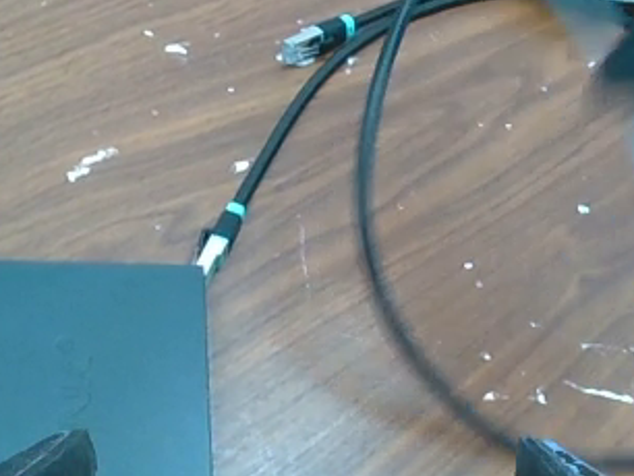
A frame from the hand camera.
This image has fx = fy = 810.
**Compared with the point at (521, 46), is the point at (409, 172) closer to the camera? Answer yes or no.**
yes

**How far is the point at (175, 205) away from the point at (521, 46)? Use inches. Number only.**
9.2

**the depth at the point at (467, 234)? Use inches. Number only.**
15.9

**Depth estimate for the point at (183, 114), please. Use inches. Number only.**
15.9

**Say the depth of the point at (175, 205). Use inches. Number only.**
14.8

